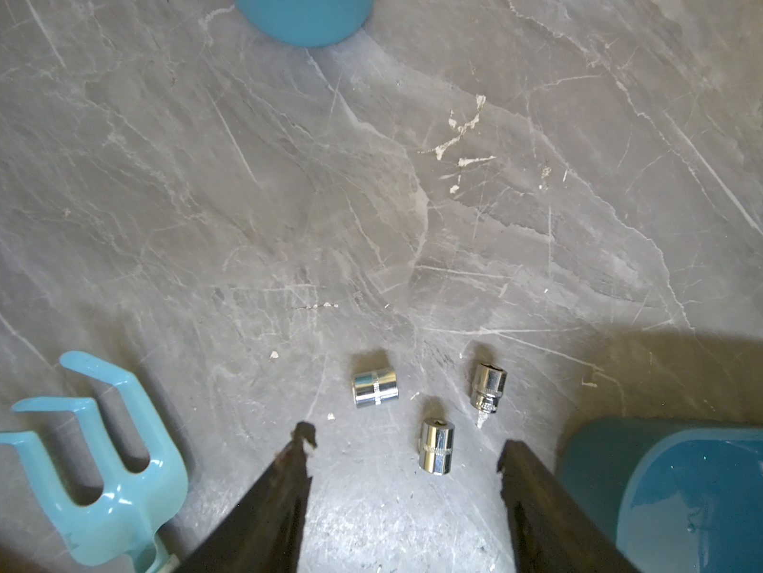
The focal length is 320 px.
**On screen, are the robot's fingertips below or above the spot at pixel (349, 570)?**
The robot's fingertips appear above the spot at pixel (349, 570) in the 2D image.

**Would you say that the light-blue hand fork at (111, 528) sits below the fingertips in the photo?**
Yes.

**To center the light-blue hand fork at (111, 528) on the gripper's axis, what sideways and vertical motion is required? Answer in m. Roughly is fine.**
Go 0.15 m left and 0.10 m down.

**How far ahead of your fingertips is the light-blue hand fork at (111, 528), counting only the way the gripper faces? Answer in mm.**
Something like 32 mm.

